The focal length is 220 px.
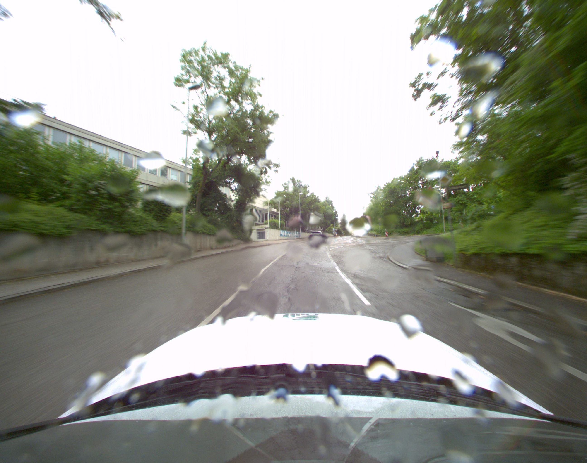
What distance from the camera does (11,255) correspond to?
6.42 m

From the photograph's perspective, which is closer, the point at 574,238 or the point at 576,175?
the point at 574,238

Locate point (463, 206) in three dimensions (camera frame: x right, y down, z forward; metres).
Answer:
(25.95, -3.65, 34.29)

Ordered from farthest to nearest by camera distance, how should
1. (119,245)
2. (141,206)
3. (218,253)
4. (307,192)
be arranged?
1. (307,192)
2. (218,253)
3. (141,206)
4. (119,245)

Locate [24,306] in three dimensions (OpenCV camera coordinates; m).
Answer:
(-5.57, 1.54, 4.47)

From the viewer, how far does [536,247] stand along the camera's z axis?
5484 mm

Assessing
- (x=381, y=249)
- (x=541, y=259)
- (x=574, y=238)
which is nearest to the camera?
(x=574, y=238)

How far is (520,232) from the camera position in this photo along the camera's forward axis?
21.6 ft

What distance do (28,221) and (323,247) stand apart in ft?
56.9

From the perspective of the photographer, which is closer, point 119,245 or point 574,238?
point 574,238

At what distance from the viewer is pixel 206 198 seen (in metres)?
23.0

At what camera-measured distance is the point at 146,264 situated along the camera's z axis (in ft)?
31.9

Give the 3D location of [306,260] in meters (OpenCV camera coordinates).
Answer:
(0.48, 1.63, 11.93)

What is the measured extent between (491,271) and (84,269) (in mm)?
14291

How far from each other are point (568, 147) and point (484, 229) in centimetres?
524

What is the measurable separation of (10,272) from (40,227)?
151cm

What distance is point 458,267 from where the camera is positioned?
8315mm

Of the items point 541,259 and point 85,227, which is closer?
point 541,259

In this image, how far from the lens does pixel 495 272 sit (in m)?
6.80

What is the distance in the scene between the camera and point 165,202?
42.8 feet

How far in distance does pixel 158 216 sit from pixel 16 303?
9146 millimetres

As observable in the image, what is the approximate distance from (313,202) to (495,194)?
155 ft

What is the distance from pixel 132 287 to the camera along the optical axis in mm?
6113
